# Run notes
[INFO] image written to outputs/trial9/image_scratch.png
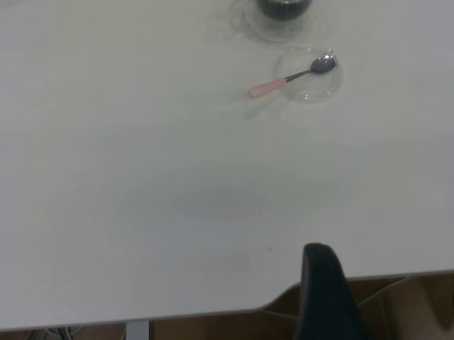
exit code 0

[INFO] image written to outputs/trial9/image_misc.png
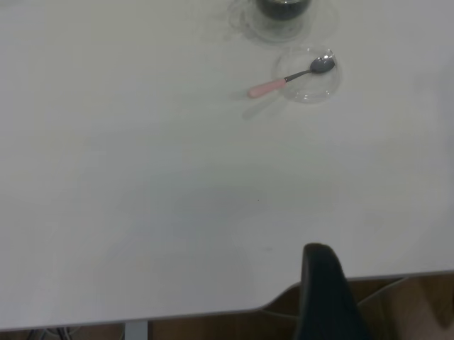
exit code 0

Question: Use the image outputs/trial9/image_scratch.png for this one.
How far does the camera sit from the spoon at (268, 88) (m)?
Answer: 0.566

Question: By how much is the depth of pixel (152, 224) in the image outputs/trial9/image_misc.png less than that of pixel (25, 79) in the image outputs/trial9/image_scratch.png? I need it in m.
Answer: 0.085

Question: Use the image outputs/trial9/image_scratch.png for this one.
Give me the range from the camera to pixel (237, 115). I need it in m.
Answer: 0.549

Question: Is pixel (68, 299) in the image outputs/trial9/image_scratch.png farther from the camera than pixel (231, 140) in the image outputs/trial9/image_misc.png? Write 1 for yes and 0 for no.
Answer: 0

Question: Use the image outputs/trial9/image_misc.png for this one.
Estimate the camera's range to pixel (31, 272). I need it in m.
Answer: 0.463

